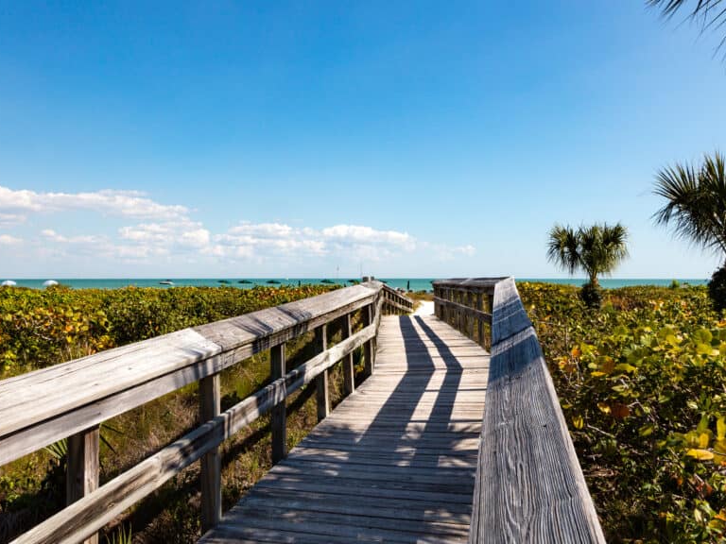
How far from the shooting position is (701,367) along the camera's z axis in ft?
8.04

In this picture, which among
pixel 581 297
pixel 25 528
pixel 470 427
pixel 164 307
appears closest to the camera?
pixel 25 528

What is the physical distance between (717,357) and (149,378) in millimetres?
2581

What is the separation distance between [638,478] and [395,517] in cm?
134

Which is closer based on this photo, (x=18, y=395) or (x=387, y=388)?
(x=18, y=395)

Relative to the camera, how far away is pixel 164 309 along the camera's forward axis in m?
8.04

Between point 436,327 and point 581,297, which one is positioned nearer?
point 436,327

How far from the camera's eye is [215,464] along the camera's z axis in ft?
9.00

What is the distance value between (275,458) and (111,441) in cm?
233

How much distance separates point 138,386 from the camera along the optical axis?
6.99ft

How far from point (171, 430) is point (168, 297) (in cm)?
491

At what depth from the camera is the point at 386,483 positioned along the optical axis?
3.27 meters

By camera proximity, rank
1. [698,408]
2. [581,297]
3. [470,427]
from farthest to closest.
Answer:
1. [581,297]
2. [470,427]
3. [698,408]

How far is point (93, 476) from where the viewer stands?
1.89 meters

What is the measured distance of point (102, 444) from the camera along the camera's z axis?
4.80 metres

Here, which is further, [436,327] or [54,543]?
[436,327]

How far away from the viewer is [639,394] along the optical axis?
251 centimetres

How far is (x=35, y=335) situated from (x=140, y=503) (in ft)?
14.4

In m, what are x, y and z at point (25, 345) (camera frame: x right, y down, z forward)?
(-4.90, 1.06, 6.54)

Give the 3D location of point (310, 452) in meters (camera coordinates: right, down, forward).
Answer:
(-0.43, 1.43, 3.79)

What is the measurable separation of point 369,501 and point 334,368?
3534mm

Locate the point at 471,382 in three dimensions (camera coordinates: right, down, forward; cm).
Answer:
(123, 129, 572)

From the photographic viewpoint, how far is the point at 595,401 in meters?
2.90
